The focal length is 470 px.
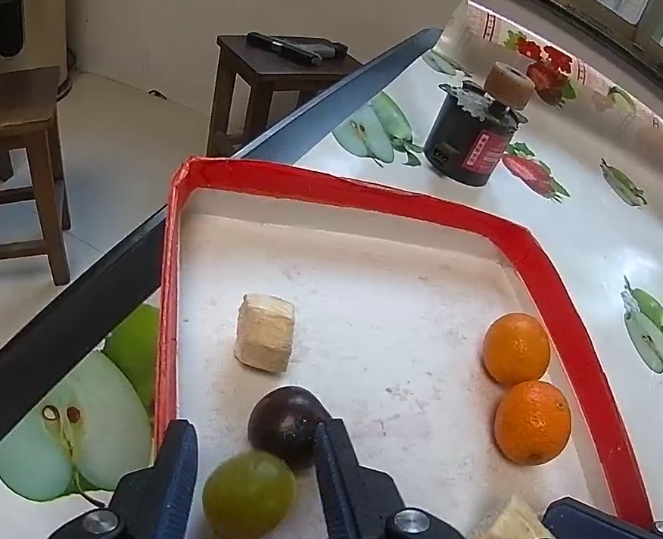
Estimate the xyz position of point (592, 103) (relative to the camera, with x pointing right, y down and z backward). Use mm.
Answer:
(366, -231, -540)

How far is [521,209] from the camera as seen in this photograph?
0.348m

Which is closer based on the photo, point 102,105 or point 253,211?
point 253,211

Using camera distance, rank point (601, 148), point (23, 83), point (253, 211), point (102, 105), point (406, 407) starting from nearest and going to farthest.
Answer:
point (406, 407), point (253, 211), point (601, 148), point (23, 83), point (102, 105)

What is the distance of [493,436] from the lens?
189 millimetres

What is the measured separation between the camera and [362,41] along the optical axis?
1342mm

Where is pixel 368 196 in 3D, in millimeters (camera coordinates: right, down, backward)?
(19, -36, -230)

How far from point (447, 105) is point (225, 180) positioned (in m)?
0.196

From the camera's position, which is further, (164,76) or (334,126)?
(164,76)

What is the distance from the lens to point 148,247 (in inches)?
7.98

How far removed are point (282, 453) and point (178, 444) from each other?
0.136ft

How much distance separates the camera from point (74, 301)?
0.169 m

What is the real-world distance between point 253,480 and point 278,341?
0.049 m

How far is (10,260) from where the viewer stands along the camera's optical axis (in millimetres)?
1012

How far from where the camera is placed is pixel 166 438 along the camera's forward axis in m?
0.104

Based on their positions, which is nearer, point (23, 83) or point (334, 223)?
point (334, 223)

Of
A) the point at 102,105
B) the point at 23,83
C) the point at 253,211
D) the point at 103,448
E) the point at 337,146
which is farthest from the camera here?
the point at 102,105

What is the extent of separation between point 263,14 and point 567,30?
3.137 feet

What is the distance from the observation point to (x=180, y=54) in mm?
1577

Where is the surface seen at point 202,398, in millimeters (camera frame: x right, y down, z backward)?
(-44, 44, -151)

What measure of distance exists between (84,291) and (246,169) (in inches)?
3.47

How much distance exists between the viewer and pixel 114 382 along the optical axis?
14.5cm

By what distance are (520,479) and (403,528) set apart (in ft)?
0.437
